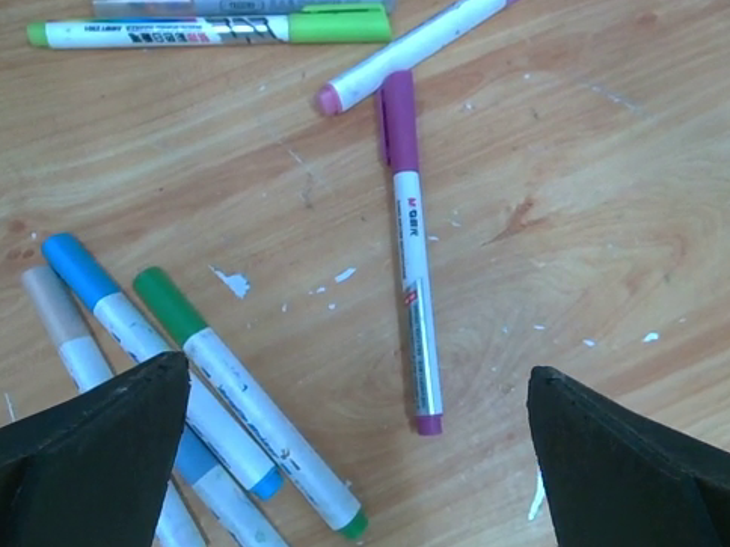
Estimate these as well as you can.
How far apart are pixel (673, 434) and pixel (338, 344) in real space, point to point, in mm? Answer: 141 millimeters
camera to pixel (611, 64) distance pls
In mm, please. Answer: 258 millimeters
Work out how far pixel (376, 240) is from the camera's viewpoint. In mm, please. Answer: 233 millimeters
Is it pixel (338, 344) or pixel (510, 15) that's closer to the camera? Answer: Pixel (338, 344)
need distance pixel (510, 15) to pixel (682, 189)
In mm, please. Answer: 104 millimeters
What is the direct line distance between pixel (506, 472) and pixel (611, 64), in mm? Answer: 178 millimeters
